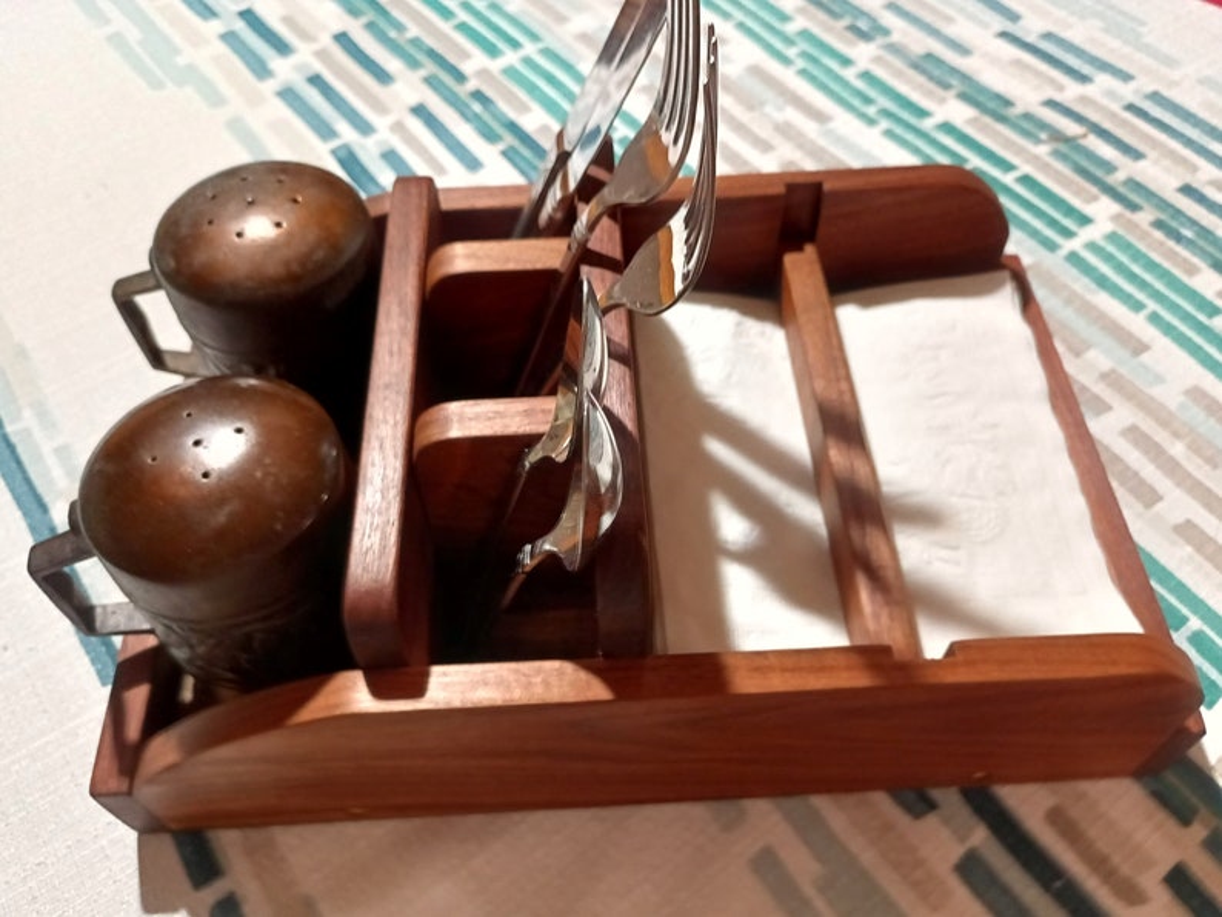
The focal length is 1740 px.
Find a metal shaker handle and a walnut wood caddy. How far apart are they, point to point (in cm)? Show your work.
Metal shaker handle: at (70, 586), depth ≈ 56.4 cm
Walnut wood caddy: at (599, 620), depth ≈ 52.7 cm
Gap across the image ≈ 17.2 cm
Depth gap = 56.4 − 52.7 = 3.7 cm
Total distance = √(gap across the image² + depth gap²) = √(17.2² + 3.7²) = 17.6 cm
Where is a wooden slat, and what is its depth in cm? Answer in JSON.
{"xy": [667, 726], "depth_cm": 54.3}
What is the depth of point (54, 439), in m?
0.699
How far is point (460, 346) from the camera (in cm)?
62.4
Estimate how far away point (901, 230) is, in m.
0.678
